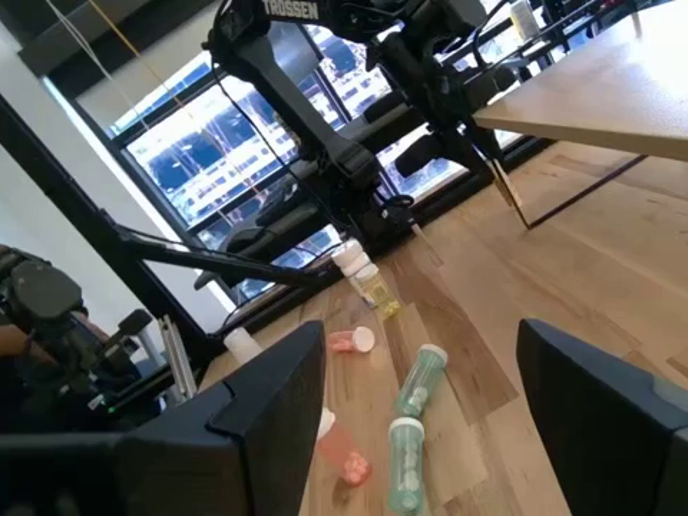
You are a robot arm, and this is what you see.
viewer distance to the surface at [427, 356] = 40.2 centimetres.
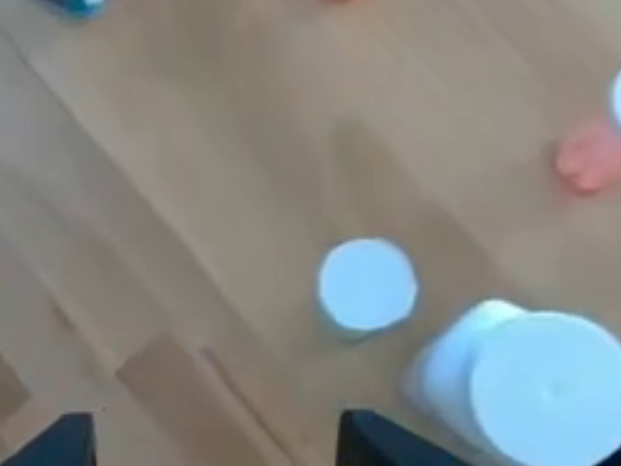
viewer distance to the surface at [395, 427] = 10.2 centimetres.
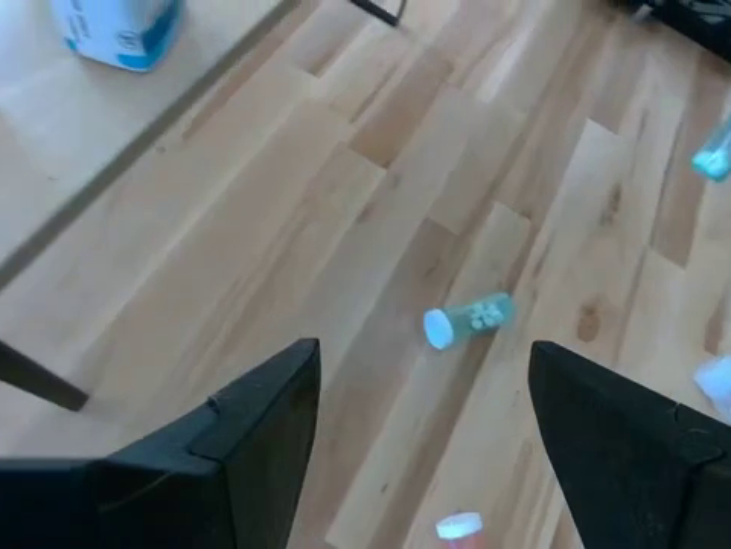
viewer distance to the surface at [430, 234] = 37.6 centimetres.
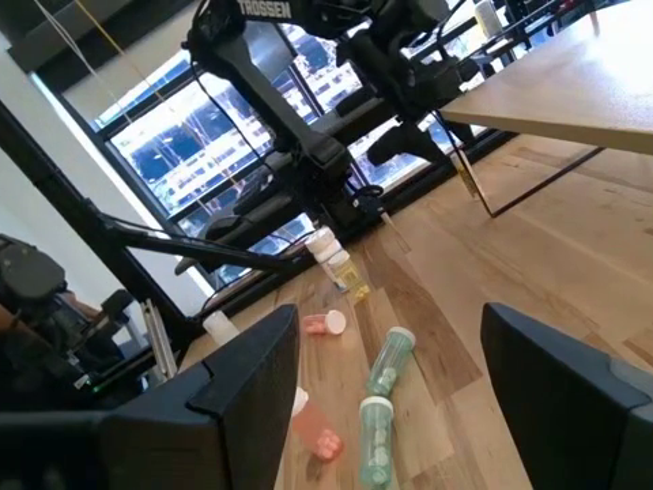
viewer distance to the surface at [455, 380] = 34.0 centimetres.
